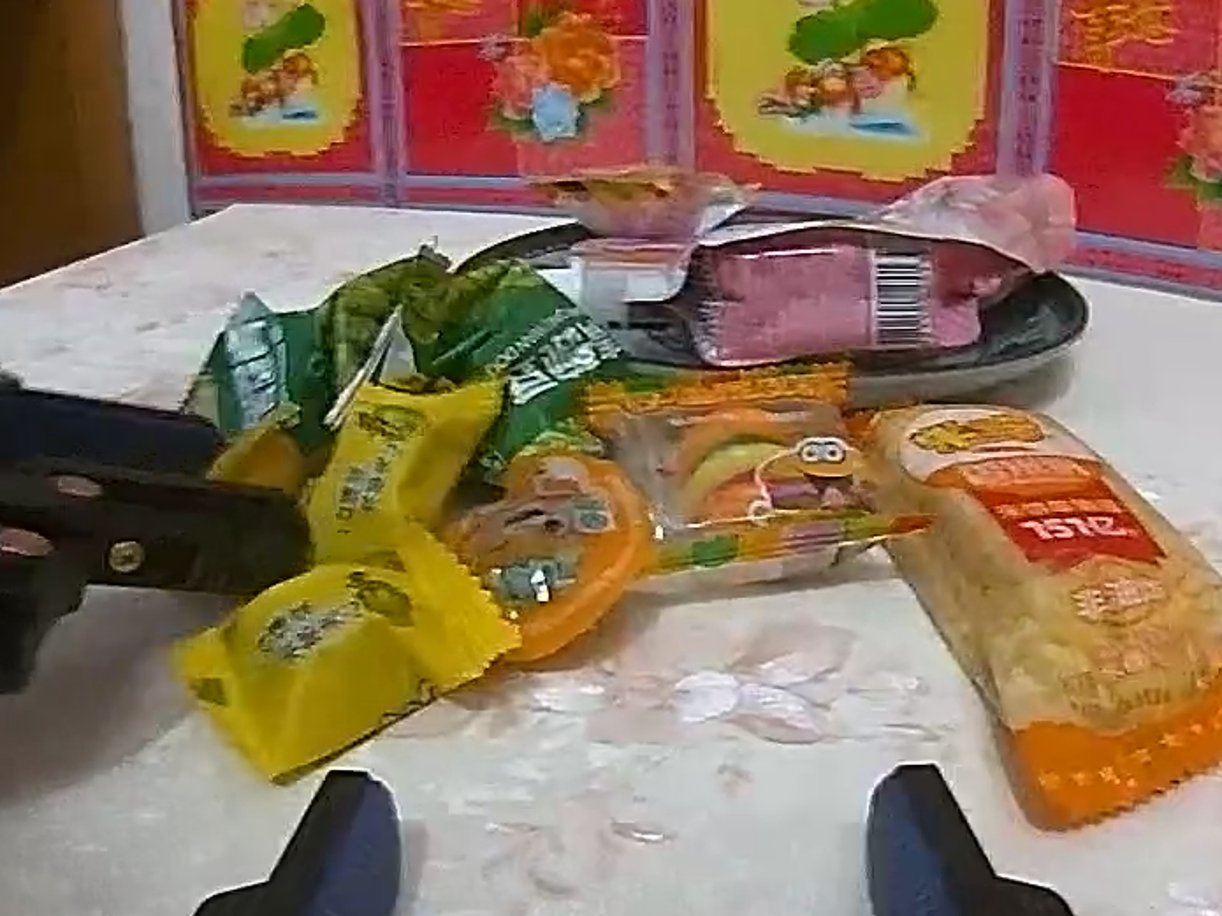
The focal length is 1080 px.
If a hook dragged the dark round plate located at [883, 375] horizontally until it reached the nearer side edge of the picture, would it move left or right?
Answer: Right.
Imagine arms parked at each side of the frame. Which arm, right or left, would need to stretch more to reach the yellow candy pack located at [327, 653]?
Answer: Right.
